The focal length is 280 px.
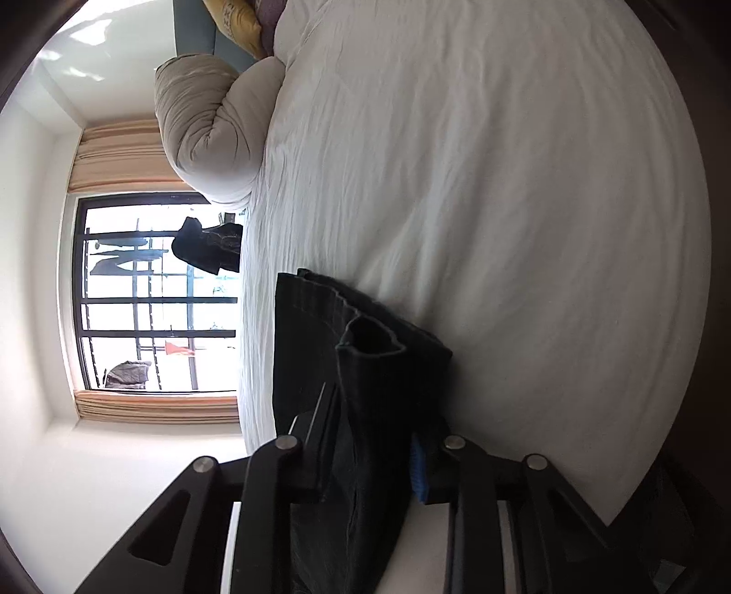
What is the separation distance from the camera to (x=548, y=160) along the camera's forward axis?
5.7cm

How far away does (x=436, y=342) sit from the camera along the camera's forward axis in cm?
9.5

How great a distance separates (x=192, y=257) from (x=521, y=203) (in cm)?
232.6

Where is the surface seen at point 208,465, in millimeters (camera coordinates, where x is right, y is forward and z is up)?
(-45, 65, -44)

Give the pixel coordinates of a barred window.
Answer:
(150, 292)

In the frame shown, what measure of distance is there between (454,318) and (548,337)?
36mm

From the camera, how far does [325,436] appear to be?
0.087 meters

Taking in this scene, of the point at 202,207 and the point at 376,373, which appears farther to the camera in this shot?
the point at 202,207

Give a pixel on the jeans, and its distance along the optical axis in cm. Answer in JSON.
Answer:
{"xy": [365, 365], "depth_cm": 8.4}

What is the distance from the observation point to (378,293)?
0.452 feet

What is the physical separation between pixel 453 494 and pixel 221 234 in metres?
2.354

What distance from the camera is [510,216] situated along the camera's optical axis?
71 mm

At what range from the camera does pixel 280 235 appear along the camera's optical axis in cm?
36.8

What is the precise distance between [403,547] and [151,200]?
3.113m

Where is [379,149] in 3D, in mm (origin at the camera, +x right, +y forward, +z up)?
(9, 137, 92)

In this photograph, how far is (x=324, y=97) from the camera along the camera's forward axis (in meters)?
0.238

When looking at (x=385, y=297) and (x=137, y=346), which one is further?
(x=137, y=346)

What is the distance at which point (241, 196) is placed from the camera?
1.010 metres

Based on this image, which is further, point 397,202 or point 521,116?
point 397,202
